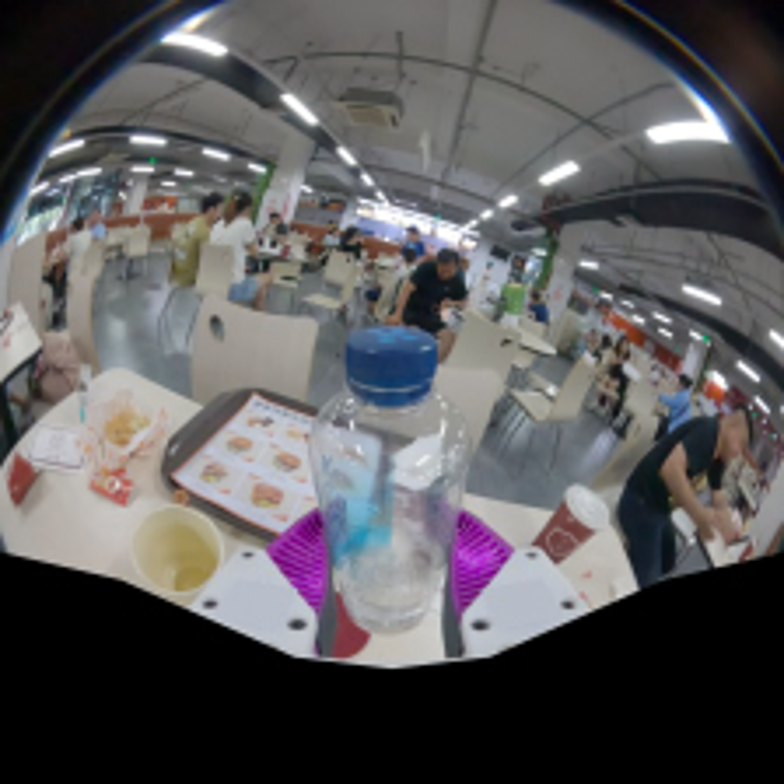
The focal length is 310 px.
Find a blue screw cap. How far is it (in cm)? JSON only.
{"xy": [393, 365], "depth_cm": 8.1}
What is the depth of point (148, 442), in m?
0.333
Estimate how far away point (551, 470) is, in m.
2.155
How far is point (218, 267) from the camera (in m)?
1.775
